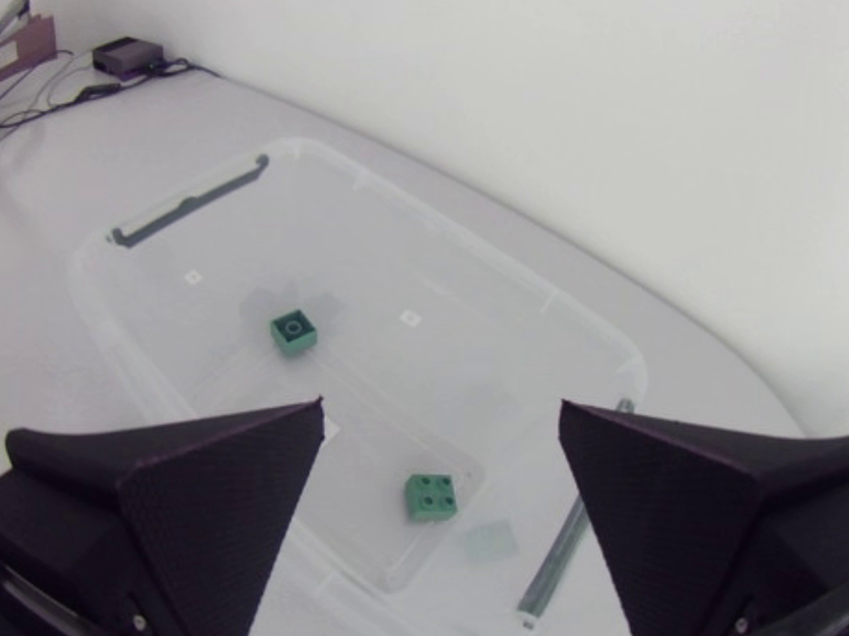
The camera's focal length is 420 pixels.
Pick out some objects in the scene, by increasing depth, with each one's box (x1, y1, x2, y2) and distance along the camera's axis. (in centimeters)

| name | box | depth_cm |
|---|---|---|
| green toy block | [404, 475, 456, 521] | 28.4 |
| green toy block | [271, 310, 317, 356] | 34.1 |

